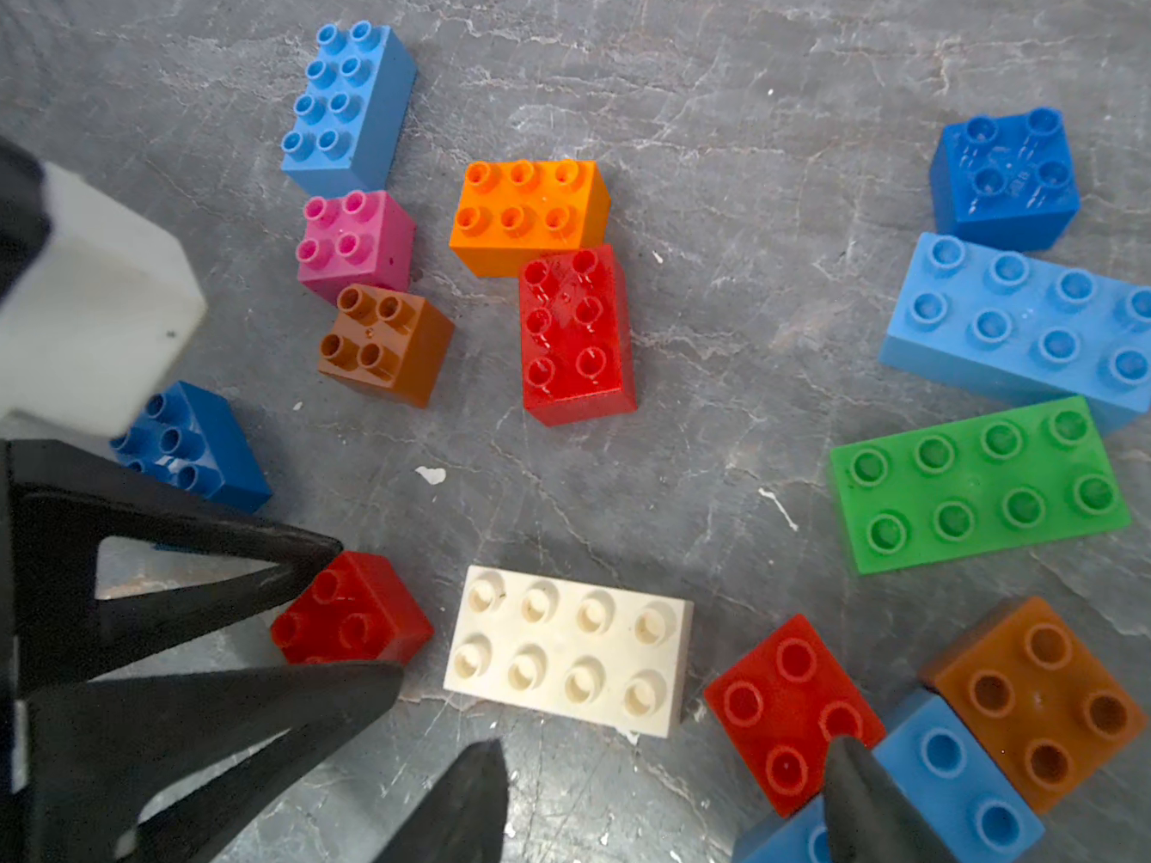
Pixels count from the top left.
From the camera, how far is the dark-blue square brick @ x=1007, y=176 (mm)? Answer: 159 millimetres
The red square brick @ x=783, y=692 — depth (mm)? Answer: 142 millimetres
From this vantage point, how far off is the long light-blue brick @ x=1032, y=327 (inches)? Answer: 6.0 inches
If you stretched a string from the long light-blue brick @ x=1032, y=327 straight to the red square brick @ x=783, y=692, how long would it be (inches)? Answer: 4.3 inches
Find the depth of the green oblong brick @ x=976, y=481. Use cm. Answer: 14.4 centimetres
